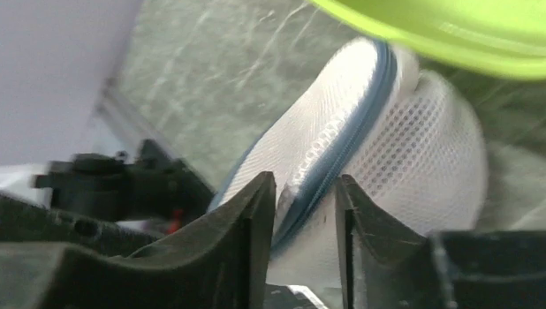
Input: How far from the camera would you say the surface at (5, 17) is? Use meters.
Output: 0.576 meters
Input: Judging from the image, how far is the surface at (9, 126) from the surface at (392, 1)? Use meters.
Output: 0.622 meters
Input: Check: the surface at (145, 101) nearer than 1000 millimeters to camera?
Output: yes
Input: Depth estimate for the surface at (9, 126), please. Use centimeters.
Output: 64.9 centimeters
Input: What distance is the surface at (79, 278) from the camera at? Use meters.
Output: 0.043 meters
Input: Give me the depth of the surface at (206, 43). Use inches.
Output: 19.6 inches
